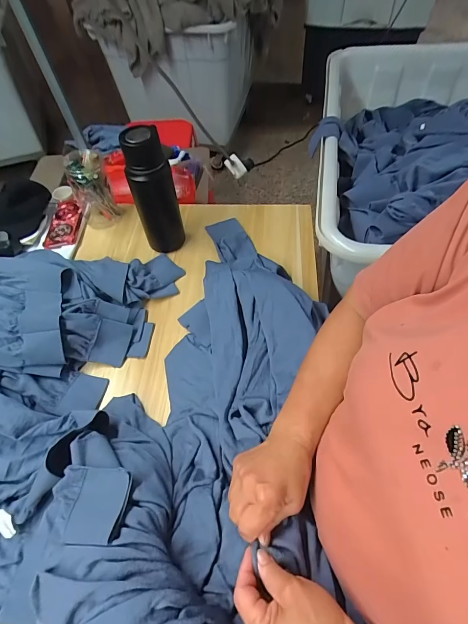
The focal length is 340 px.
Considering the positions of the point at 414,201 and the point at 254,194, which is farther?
the point at 254,194

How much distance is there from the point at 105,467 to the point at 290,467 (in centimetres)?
23.0

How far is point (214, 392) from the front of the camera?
1.760 ft

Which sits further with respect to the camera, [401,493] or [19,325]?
[19,325]

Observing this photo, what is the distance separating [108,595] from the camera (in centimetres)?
33.3

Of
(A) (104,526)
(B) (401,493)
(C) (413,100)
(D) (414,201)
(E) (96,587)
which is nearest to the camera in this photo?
(B) (401,493)

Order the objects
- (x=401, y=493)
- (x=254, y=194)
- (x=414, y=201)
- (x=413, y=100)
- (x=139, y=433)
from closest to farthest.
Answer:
(x=401, y=493)
(x=139, y=433)
(x=414, y=201)
(x=413, y=100)
(x=254, y=194)

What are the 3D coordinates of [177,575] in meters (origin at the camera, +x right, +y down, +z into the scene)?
(-0.060, 0.278, 0.357)

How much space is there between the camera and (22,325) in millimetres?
543

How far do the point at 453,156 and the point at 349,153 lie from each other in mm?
240

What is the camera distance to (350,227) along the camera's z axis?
2.414 ft

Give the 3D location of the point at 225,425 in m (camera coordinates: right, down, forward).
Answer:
(-0.012, 0.163, 0.485)

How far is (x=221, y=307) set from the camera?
0.602 m

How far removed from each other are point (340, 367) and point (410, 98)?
1182 millimetres

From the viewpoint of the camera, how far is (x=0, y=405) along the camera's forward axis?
19.10 inches

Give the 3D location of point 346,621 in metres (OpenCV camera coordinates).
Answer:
(0.091, 0.251, 0.273)

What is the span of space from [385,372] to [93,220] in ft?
2.497

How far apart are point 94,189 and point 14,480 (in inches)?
22.16

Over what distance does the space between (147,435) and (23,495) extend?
0.169 metres

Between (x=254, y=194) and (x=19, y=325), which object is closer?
(x=19, y=325)

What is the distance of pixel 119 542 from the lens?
1.172ft

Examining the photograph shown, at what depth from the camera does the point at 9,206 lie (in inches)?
31.24

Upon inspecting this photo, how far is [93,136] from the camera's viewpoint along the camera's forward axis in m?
1.119
